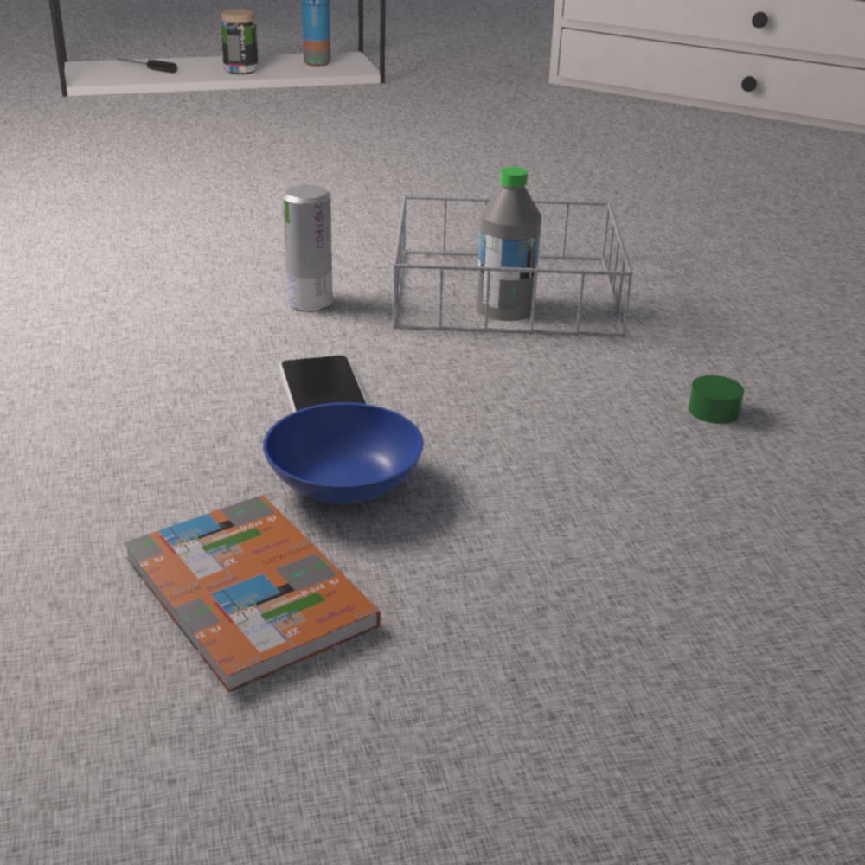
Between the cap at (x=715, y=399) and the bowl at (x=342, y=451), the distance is 35.9 centimetres.
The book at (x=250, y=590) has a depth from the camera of 83.6 centimetres.
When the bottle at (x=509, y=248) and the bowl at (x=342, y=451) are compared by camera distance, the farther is the bottle.
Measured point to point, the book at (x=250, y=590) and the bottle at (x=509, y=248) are 55.4 centimetres apart.
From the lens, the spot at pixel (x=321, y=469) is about 99.9 centimetres away.
